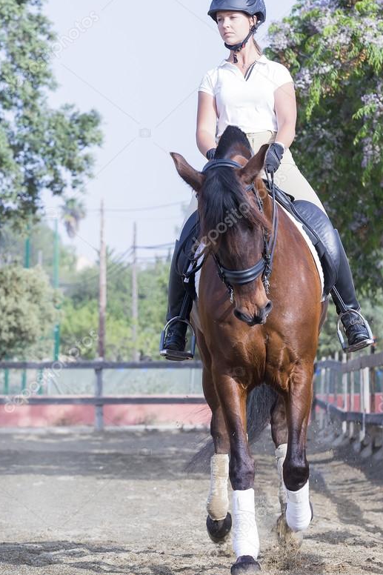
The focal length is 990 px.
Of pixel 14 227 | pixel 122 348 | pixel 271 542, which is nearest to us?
pixel 271 542

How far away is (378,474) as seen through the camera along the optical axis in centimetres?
1304

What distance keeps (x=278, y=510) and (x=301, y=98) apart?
6050 millimetres

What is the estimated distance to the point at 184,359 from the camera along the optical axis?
7007 millimetres

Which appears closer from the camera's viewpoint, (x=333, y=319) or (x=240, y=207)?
(x=240, y=207)

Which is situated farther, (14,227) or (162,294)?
(162,294)

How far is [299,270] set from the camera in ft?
18.8

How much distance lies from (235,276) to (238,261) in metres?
0.08

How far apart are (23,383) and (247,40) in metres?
38.9

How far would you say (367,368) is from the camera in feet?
54.7

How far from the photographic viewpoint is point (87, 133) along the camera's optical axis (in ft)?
75.4

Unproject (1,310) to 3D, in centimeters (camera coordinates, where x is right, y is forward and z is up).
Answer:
(-795, 4134, -97)

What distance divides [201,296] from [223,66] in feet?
5.40

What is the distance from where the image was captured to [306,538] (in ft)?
24.4

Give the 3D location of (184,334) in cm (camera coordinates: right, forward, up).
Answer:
(-5, 682, -32)

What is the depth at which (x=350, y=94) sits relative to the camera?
13.0 m

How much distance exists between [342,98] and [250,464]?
9.37 m

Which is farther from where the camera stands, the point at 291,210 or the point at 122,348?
the point at 122,348

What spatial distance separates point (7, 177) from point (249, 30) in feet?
54.4

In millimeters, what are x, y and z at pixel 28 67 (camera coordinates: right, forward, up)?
(-3673, 22101, 4964)

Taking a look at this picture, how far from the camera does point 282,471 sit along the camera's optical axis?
6204 millimetres

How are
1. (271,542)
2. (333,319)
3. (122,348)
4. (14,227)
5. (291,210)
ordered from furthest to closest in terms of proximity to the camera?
1. (122,348)
2. (333,319)
3. (14,227)
4. (271,542)
5. (291,210)

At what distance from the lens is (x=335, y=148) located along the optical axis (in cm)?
1485
